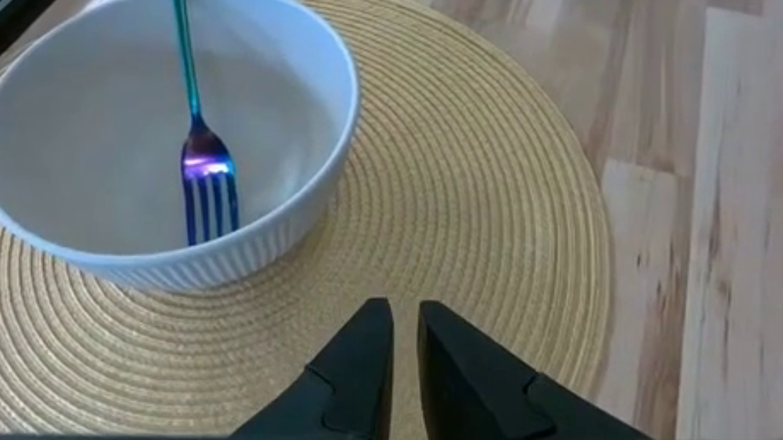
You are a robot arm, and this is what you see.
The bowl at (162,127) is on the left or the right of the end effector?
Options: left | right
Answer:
left
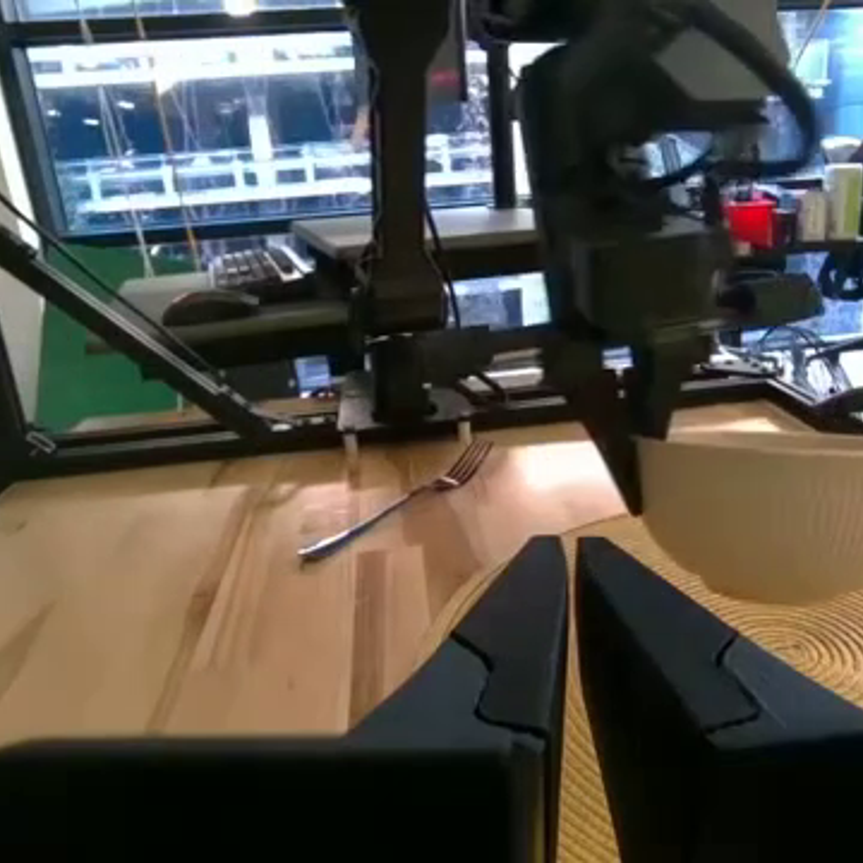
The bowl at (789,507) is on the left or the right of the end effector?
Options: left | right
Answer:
right
